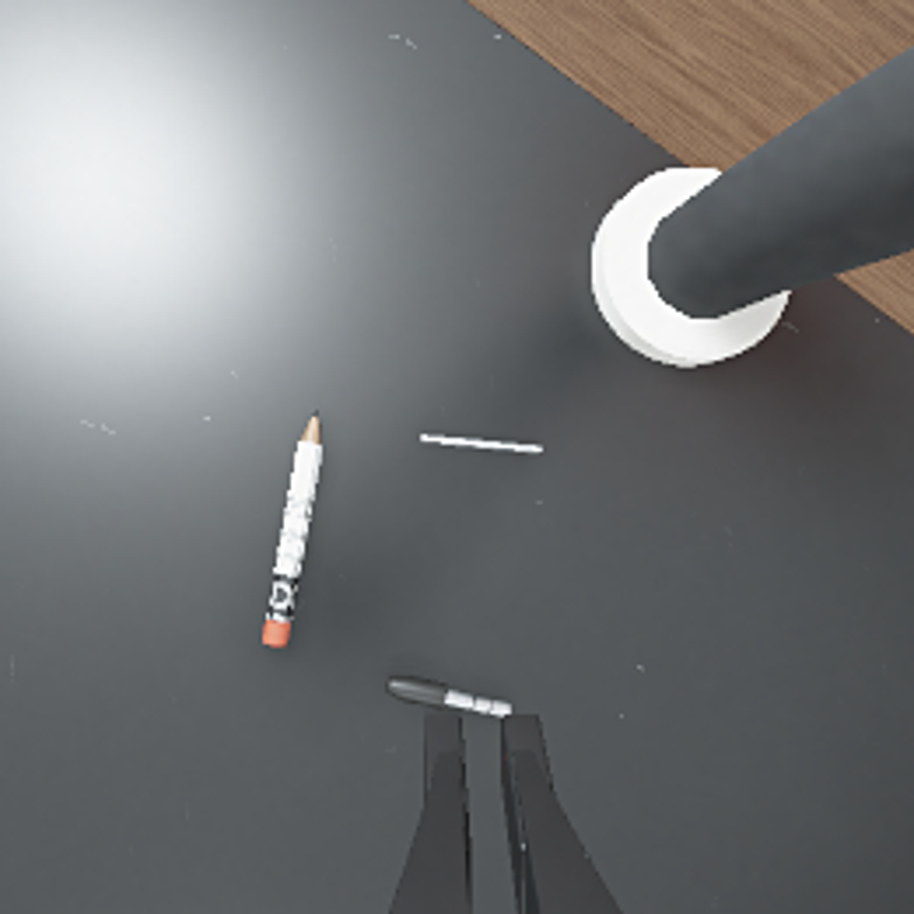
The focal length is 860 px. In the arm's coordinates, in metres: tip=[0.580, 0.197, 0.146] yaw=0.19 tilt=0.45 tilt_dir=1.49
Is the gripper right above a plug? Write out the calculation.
Plug: pixel (442, 695)
Where the gripper would land: (383, 600)
Offset right in the image ≈ 0.024 m
Offset up in the image ≈ -0.038 m
Image right, in the arm's axes = (cos(yaw), sin(yaw)) = (cos(0.19), sin(0.19)) = (0.982, 0.189)
Image up, in the arm's axes = (-sin(yaw), cos(yaw)) = (-0.189, 0.982)
Move = offset right · image right + offset up · image up = 0.024 · (0.982, 0.189) + (-0.038) · (-0.189, 0.982) = (0.031, -0.033) m
Goal = tip + move = (0.580, 0.197) + (0.031, -0.033) = (0.611, 0.164) m
Length of the move = √(0.031² + (-0.033)²) = 0.045 m
Lined up (within 0.02 m)? 0.045 ≥ 0.02, so no
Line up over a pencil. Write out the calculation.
Pencil: pixel (292, 537)
Where the gripper would land: (383, 600)
Offset right in the image ≈ -0.040 m
Offset up in the image ≈ 0.029 m
Image right, in the arm's axes = (cos(yaw), sin(yaw)) = (cos(0.19), sin(0.19)) = (0.982, 0.189)
Image up, in the arm's axes = (-sin(yaw), cos(yaw)) = (-0.189, 0.982)
Move = offset right · image right + offset up · image up = -0.040 · (0.982, 0.189) + 0.029 · (-0.189, 0.982) = (-0.045, 0.021) m
Goal = tip + move = (0.580, 0.197) + (-0.045, 0.021) = (0.535, 0.218) m
Length of the move = √((-0.045)² + 0.021²) = 0.050 m
Lined up to begin with (within 0.02 m)? 0.050 ≥ 0.02, so no
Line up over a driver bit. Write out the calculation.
Driver bit: pixel (471, 442)
Where the gripper would land: (383, 600)
Offset right in the image ≈ 0.040 m
Offset up in the image ≈ 0.070 m
Image right, in the arm's axes = (cos(yaw), sin(yaw)) = (cos(0.19), sin(0.19)) = (0.982, 0.189)
Image up, in the arm's axes = (-sin(yaw), cos(yaw)) = (-0.189, 0.982)
Move = offset right · image right + offset up · image up = 0.040 · (0.982, 0.189) + 0.070 · (-0.189, 0.982) = (0.026, 0.076) m
Goal = tip + move = (0.580, 0.197) + (0.026, 0.076) = (0.606, 0.273) m
Length of the move = √(0.026² + 0.076²) = 0.080 m
Lined up to begin with (within 0.02 m)? 0.080 ≥ 0.02, so no
